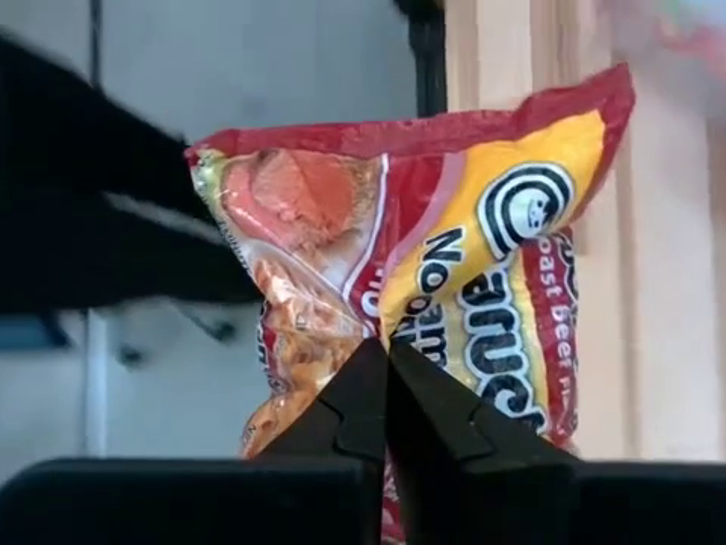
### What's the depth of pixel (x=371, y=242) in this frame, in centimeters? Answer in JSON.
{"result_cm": 11.5}

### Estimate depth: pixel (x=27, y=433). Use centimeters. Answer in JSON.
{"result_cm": 156.0}

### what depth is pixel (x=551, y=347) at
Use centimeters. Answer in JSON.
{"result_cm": 12.1}

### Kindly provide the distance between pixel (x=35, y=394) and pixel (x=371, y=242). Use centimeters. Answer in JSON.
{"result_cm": 185.5}

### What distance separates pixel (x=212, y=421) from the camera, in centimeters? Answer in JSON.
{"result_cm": 139.8}

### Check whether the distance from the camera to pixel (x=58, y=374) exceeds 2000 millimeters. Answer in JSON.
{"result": false}

